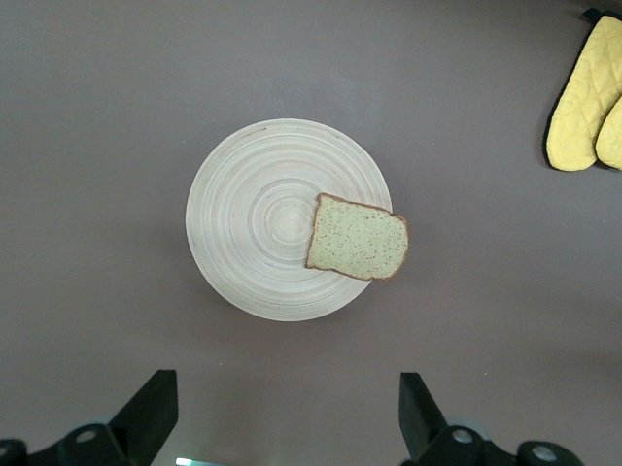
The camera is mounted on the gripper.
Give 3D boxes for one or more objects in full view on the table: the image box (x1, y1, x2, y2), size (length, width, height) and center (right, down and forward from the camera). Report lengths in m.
1. white round plate: [186, 119, 392, 321]; [0.290, 0.273, 0.036]; [-0.038, -0.017, 0.565] m

